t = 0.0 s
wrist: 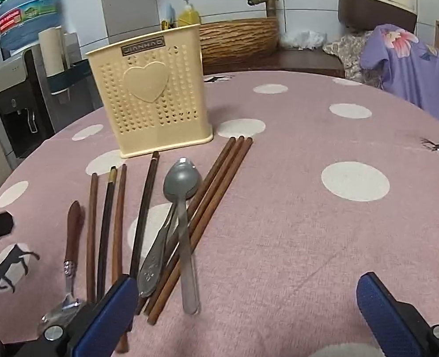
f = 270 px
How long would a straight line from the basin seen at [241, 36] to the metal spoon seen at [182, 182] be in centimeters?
Going straight from the basin seen at [241, 36] to the metal spoon seen at [182, 182] covers 66.1 cm.
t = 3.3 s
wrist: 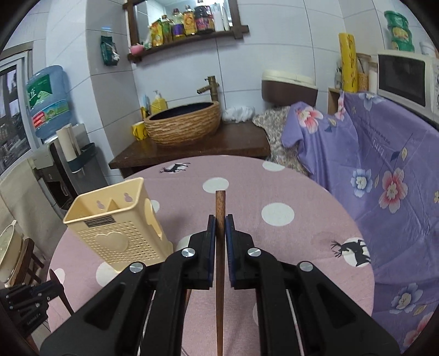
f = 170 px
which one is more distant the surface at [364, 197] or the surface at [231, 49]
Between the surface at [364, 197] and the surface at [231, 49], the one lying at greater depth is the surface at [231, 49].
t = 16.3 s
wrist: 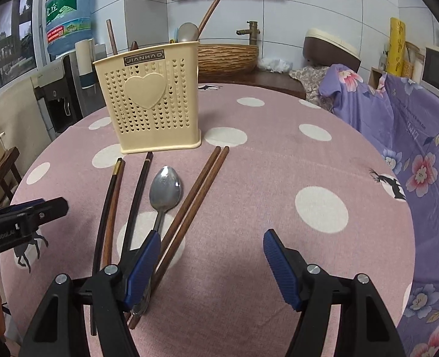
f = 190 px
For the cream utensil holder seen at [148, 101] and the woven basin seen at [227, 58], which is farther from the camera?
Looking at the cream utensil holder seen at [148, 101] and the woven basin seen at [227, 58], the one further back is the woven basin.
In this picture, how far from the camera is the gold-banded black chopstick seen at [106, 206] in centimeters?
From the viewpoint of this photo, the gold-banded black chopstick seen at [106, 206] is 18.7 cm away.
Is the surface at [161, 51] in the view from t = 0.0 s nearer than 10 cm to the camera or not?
no
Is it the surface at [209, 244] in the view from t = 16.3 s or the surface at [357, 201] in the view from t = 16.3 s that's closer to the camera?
The surface at [209, 244] in the view from t = 16.3 s and the surface at [357, 201] in the view from t = 16.3 s differ in depth, and the closer of them is the surface at [209, 244] in the view from t = 16.3 s.
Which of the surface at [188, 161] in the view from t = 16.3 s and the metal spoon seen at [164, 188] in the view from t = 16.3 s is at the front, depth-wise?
Of the surface at [188, 161] in the view from t = 16.3 s and the metal spoon seen at [164, 188] in the view from t = 16.3 s, nearest the camera position is the metal spoon seen at [164, 188] in the view from t = 16.3 s.
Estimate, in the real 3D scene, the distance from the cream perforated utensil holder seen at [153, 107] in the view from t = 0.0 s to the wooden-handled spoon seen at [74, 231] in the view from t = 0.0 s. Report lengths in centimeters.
The cream perforated utensil holder seen at [153, 107] in the view from t = 0.0 s and the wooden-handled spoon seen at [74, 231] in the view from t = 0.0 s sit about 17.8 cm from each other.
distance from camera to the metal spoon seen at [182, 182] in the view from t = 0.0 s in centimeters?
The metal spoon seen at [182, 182] in the view from t = 0.0 s sits 26.6 cm from the camera.
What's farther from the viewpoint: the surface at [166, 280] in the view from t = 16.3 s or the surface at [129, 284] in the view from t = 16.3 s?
Of the surface at [166, 280] in the view from t = 16.3 s and the surface at [129, 284] in the view from t = 16.3 s, the one farther from the camera is the surface at [166, 280] in the view from t = 16.3 s.
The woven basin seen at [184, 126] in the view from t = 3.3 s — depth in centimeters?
The distance from the camera to the woven basin seen at [184, 126] in the view from t = 3.3 s is 65.5 cm.
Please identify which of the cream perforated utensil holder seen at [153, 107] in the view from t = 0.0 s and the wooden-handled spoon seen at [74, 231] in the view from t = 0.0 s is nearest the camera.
Out of the cream perforated utensil holder seen at [153, 107] in the view from t = 0.0 s and the wooden-handled spoon seen at [74, 231] in the view from t = 0.0 s, closest to the camera is the wooden-handled spoon.
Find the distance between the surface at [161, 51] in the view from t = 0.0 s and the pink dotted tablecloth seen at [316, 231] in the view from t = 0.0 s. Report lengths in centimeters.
The estimated distance from the pink dotted tablecloth seen at [316, 231] in the view from t = 0.0 s to the surface at [161, 51] in the view from t = 0.0 s is 25.6 cm.
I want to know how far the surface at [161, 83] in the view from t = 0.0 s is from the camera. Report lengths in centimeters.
Judging by eye, the surface at [161, 83] in the view from t = 0.0 s is 31.2 cm from the camera.
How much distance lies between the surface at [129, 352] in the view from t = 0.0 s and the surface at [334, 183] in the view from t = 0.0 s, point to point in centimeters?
The estimated distance from the surface at [334, 183] in the view from t = 0.0 s to the surface at [129, 352] in the view from t = 0.0 s is 22.9 cm.
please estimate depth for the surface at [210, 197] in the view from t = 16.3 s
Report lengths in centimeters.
The camera is separated from the surface at [210, 197] in the view from t = 16.3 s by 20.4 cm.
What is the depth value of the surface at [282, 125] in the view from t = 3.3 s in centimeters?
Seen from the camera, the surface at [282, 125] in the view from t = 3.3 s lies at a depth of 71.1 cm.
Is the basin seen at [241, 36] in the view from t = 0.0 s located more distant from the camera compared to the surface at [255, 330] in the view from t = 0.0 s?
yes
